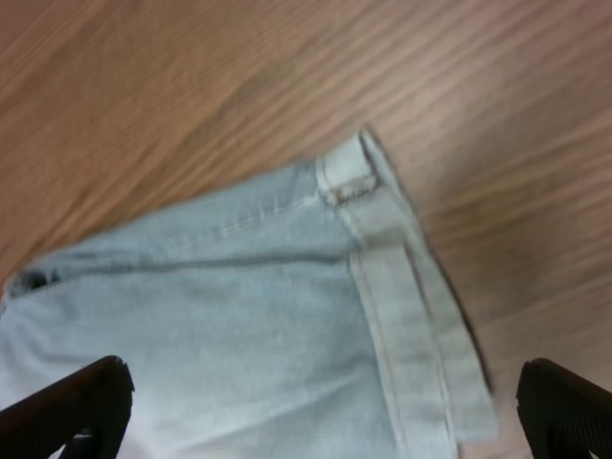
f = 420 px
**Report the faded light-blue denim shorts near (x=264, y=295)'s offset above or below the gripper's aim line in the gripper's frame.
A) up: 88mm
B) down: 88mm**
B) down: 88mm

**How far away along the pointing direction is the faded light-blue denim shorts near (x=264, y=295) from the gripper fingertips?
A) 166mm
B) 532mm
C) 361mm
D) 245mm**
A) 166mm

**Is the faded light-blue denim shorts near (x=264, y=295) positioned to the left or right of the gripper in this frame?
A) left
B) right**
A) left

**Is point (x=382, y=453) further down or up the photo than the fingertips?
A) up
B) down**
B) down

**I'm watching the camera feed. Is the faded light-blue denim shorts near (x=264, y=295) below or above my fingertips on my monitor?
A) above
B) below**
A) above

